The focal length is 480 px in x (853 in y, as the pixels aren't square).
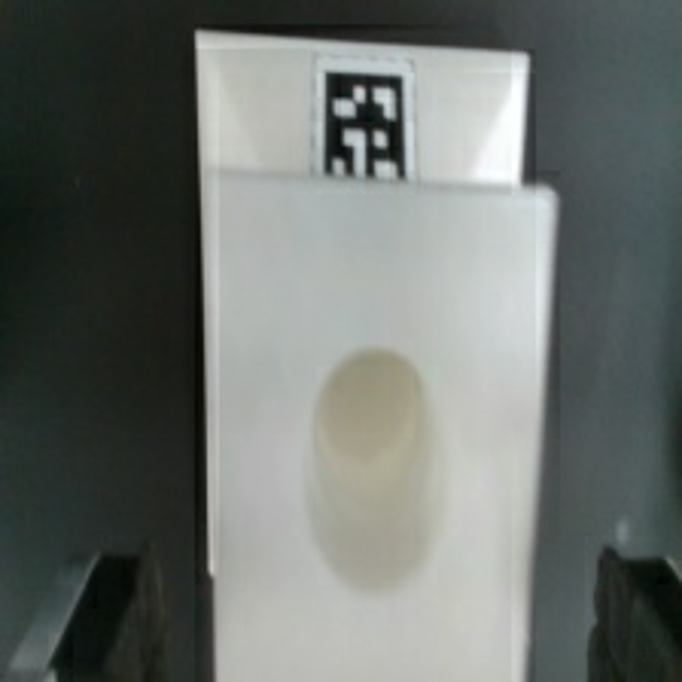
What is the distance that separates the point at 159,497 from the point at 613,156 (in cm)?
14.9

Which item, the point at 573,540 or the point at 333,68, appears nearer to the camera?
the point at 333,68

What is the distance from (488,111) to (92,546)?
14.2 cm

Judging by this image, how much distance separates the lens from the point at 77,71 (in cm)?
13.4

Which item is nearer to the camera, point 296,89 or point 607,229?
point 296,89

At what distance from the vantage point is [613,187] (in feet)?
0.466

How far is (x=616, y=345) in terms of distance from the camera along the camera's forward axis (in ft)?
0.488

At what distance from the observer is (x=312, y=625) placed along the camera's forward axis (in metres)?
0.085

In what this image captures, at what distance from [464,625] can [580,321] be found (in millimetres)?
85

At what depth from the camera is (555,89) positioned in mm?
137

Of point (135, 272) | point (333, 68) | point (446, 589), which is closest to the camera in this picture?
point (446, 589)

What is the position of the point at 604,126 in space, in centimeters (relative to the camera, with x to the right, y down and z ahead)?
(7.5, -3.4, 13.9)

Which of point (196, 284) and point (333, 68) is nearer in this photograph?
point (333, 68)

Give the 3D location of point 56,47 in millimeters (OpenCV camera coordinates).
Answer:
(-80, -45, 133)

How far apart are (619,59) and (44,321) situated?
0.566ft

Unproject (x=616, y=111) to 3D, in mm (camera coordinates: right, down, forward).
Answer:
(78, -36, 139)

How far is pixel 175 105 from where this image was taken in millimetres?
136

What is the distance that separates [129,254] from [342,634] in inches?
3.71

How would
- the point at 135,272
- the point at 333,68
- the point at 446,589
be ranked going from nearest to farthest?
the point at 446,589 → the point at 333,68 → the point at 135,272

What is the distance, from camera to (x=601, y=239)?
0.472 feet

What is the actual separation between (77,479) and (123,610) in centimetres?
9.4

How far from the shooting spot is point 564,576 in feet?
0.522

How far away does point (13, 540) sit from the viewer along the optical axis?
0.153 m
